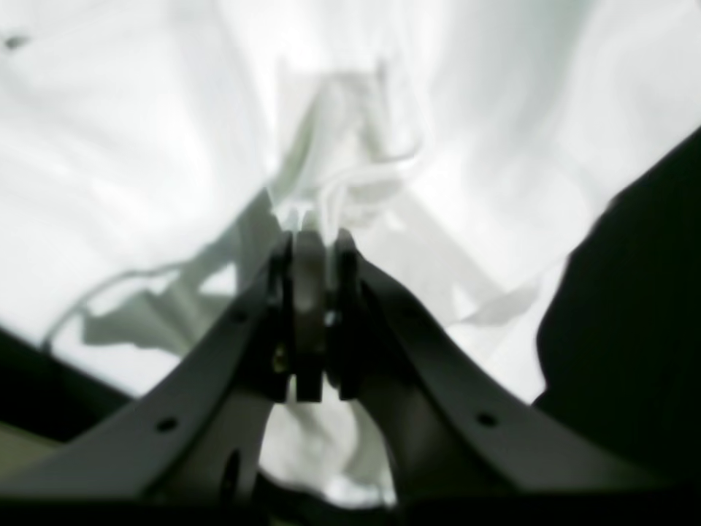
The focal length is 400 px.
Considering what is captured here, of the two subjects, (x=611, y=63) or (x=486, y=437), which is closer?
(x=486, y=437)

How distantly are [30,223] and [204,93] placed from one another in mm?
81

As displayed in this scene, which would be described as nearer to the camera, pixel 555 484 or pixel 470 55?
pixel 555 484

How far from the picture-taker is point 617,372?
9.24 inches

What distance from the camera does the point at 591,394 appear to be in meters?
0.234

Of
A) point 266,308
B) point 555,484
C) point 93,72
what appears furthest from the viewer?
point 93,72

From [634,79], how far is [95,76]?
218 mm

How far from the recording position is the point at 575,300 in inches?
8.37

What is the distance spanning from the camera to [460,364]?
7.1cm

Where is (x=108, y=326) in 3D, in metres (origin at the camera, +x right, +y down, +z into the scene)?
(-0.092, 0.024, 0.145)

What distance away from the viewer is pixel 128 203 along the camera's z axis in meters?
0.137

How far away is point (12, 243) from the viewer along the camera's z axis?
0.466ft

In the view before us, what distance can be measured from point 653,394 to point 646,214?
0.109 metres

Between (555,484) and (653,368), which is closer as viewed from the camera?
(555,484)

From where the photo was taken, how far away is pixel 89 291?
14.1cm

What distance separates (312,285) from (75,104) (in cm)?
10.2

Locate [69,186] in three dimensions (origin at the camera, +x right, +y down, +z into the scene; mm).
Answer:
(-98, -27, 132)

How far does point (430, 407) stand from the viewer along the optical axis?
63mm

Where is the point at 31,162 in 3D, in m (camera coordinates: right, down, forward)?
(-0.110, -0.035, 0.129)

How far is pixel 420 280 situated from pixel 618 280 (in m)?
0.126

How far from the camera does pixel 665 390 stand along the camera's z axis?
0.809ft

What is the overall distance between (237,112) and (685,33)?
0.198m

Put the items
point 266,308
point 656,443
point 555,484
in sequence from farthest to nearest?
point 656,443 → point 266,308 → point 555,484
